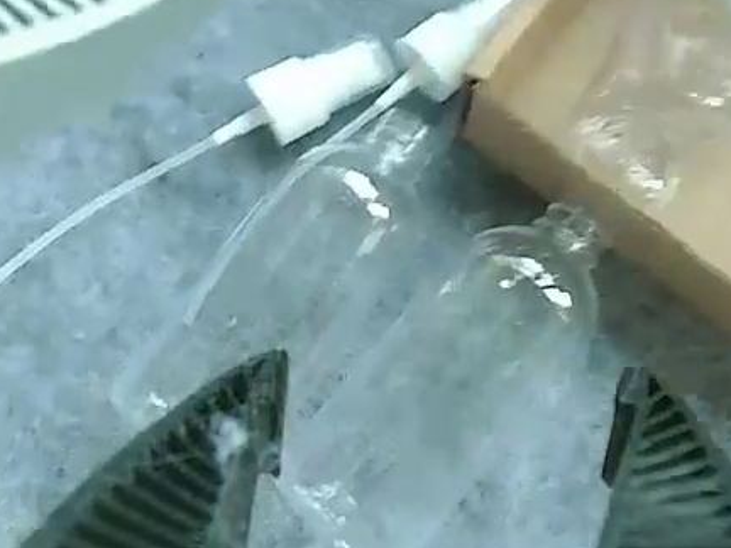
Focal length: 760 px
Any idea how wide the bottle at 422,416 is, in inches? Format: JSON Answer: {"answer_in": 1.8}
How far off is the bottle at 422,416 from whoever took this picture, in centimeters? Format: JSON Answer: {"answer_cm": 21.6}
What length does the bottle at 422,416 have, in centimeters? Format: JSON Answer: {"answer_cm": 11.3}
